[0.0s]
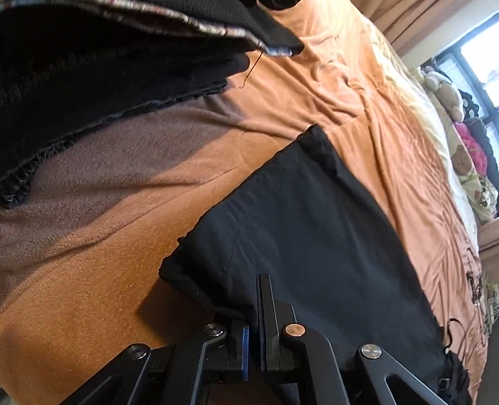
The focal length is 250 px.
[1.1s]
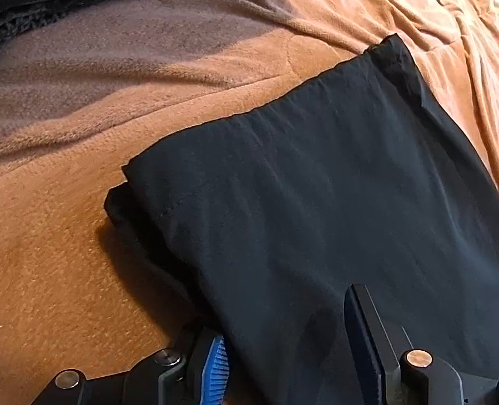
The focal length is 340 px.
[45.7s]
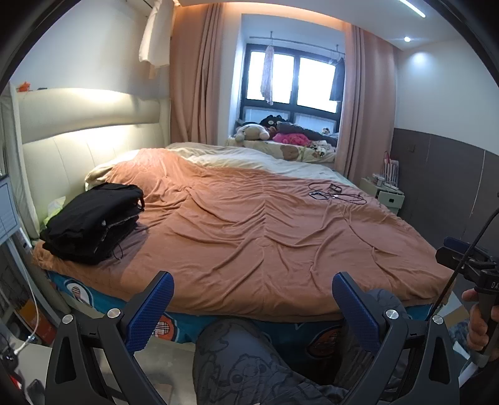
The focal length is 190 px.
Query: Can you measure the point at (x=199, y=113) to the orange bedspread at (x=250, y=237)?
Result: roughly 1533 millimetres
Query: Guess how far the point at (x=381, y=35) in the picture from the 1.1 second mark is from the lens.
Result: roughly 266 millimetres
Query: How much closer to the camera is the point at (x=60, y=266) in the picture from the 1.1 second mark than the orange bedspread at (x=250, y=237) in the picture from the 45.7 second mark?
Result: 491 millimetres
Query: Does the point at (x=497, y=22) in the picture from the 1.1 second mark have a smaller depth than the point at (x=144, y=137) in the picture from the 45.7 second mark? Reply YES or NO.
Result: YES
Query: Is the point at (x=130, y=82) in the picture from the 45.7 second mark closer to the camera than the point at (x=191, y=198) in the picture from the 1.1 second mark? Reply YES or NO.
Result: NO
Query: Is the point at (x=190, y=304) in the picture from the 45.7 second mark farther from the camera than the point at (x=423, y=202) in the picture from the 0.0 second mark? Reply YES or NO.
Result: NO
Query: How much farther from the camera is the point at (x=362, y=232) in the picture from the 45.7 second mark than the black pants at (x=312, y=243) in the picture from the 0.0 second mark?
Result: 494 millimetres
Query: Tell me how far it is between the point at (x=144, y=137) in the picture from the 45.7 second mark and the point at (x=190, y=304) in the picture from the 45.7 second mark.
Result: roughly 1435 millimetres
